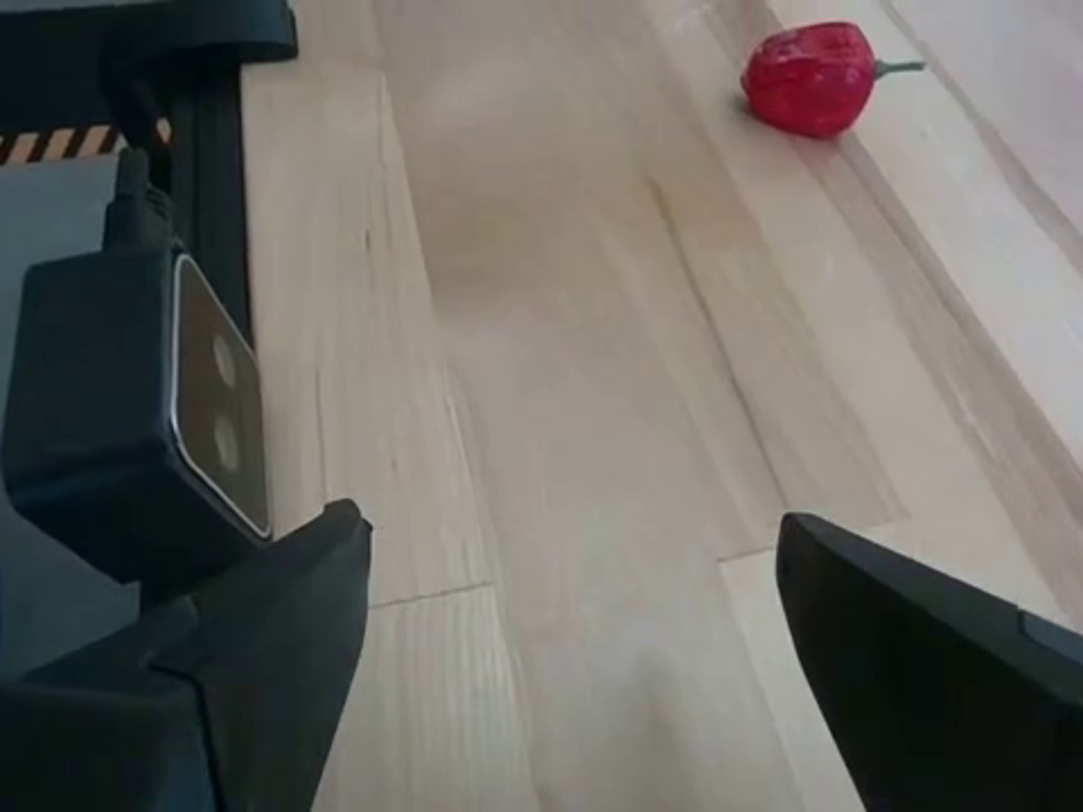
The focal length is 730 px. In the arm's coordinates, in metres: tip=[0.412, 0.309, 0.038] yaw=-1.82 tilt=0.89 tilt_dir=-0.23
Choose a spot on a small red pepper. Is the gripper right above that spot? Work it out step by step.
Small red pepper: at (815, 68)
Going straight down, the gripper lands at: (576, 612)
Gap right in the image ≈ 0.074 m
Gap up in the image ≈ 0.152 m
Image right, in the arm's axes = (cos(yaw), sin(yaw)) = (cos(-1.82), sin(-1.82)) = (-0.247, -0.969)
Image up, in the arm's axes = (-sin(yaw), cos(yaw)) = (0.969, -0.247)
Move = gap right · image right + gap up · image up = 0.074 · (-0.247, -0.969) + 0.152 · (0.969, -0.247) = (0.129, -0.109) m
Target = tip + move = (0.412, 0.309) + (0.129, -0.109) = (0.541, 0.200) m
Length of the move = √(0.129² + (-0.109)²) = 0.169 m
Lined up (within 0.02 m)? 0.169 ≥ 0.02, so no
